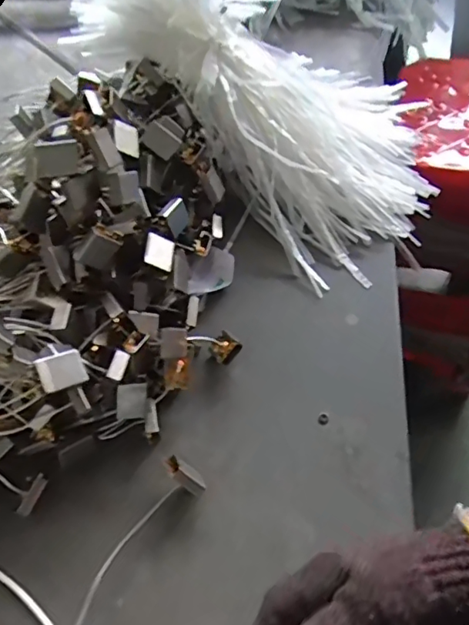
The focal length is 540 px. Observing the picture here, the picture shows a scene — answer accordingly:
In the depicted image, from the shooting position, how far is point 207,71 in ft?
1.734

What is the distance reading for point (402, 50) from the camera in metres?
0.836

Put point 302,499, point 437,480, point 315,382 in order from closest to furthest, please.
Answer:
point 302,499, point 315,382, point 437,480

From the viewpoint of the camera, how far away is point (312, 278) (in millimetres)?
567

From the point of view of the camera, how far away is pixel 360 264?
1.882 feet

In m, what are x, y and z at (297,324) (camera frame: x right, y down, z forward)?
(0.064, 0.012, 0.545)

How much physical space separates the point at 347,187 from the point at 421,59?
0.410m

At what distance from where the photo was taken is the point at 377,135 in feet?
1.986

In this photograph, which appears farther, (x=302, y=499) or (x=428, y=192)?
(x=428, y=192)

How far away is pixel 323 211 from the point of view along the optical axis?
585 mm

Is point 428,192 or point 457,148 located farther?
point 457,148

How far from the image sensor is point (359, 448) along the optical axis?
489 millimetres

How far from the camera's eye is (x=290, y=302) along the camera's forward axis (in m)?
0.555

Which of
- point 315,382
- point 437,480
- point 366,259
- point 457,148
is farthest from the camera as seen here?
point 437,480

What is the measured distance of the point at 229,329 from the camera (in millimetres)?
532

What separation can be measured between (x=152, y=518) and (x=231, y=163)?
362 mm

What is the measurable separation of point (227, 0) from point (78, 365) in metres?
0.377

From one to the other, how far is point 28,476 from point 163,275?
20.7cm

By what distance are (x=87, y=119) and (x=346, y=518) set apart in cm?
40.9

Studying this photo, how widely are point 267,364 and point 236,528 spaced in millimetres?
147

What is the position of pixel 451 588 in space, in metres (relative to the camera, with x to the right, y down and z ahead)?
(0.125, 0.158, 0.317)

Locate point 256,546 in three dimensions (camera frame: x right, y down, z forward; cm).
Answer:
(1.8, 19.1, 45.1)

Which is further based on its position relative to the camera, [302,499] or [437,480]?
[437,480]
